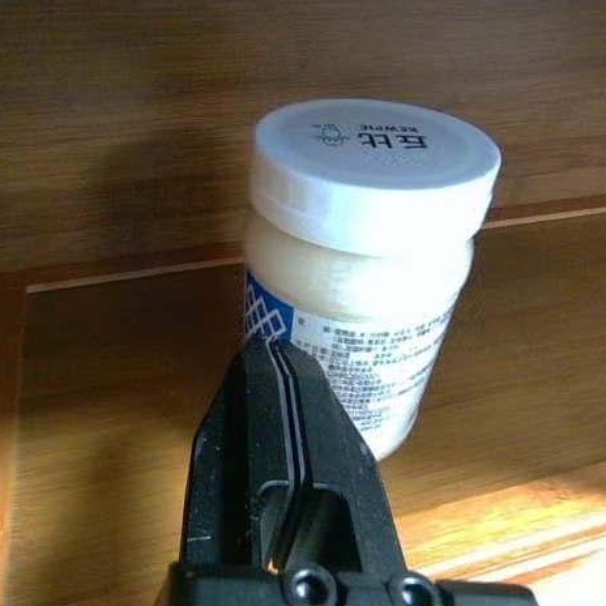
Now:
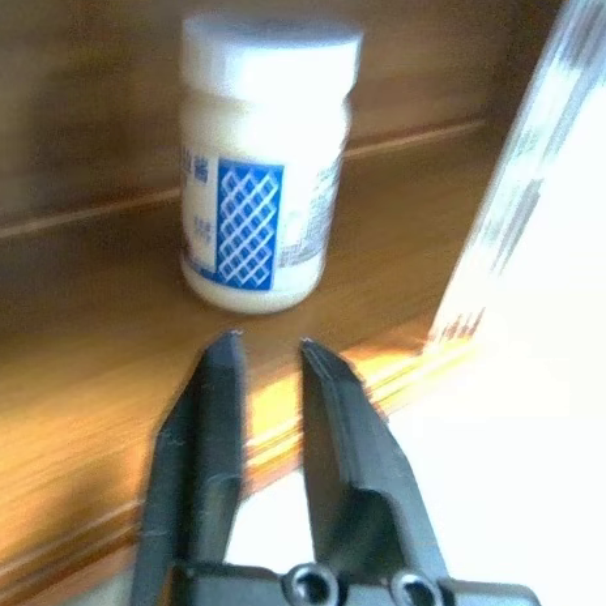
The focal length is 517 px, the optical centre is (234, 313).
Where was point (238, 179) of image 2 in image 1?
moved
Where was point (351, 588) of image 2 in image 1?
on the gripper
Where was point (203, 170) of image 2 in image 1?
moved
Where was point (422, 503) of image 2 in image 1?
on the gripper
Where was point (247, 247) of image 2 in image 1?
moved
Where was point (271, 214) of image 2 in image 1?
moved
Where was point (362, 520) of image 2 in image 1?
on the gripper
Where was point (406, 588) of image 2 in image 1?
on the gripper
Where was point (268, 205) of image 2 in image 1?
moved
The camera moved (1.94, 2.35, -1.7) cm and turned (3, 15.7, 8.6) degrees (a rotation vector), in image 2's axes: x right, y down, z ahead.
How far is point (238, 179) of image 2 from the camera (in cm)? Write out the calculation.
In image 1: it moved, so can't triangulate
Depth ≈ 18.3 cm
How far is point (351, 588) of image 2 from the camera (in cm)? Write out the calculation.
In image 1: it moves with the camera, so can't triangulate
Depth ≈ 5.7 cm
